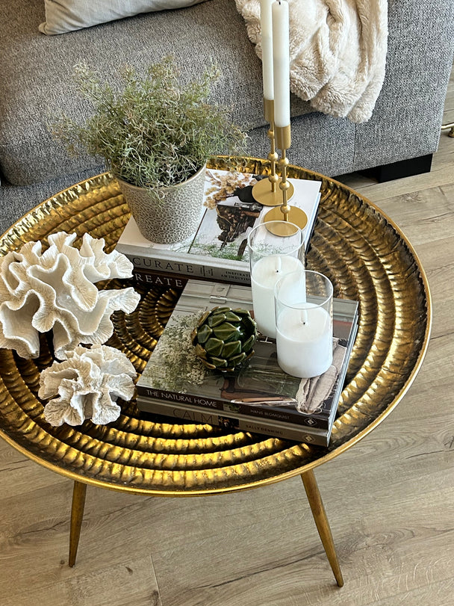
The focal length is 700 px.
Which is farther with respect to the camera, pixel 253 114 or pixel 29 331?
pixel 253 114

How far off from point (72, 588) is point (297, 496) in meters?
0.43

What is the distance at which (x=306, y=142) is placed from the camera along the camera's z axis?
67.7 inches

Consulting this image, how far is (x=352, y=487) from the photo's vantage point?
4.30 ft

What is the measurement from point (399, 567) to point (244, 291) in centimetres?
56

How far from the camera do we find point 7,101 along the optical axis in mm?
1505

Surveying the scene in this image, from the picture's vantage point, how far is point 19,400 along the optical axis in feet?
3.25

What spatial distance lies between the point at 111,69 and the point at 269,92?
0.66 meters

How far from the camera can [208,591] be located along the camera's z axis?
120 cm

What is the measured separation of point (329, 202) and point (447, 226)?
2.10 ft

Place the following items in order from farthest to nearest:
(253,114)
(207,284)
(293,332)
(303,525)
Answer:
(253,114)
(303,525)
(207,284)
(293,332)

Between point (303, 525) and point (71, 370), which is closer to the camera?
point (71, 370)

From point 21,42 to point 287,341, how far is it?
3.76 ft

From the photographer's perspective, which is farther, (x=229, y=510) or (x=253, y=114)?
(x=253, y=114)

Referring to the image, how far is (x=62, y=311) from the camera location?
38.9 inches

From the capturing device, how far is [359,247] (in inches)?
45.8

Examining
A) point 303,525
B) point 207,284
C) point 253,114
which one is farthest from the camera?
point 253,114

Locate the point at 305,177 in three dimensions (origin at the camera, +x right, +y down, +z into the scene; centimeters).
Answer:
(14, -23, 128)

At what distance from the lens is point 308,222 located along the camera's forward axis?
109 cm

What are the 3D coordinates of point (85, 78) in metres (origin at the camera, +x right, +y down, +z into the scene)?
(-0.24, -0.37, 1.15)

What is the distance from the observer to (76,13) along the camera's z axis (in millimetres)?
1600

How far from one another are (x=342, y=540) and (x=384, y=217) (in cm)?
57

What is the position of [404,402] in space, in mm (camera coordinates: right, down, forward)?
(359, 201, 1433)
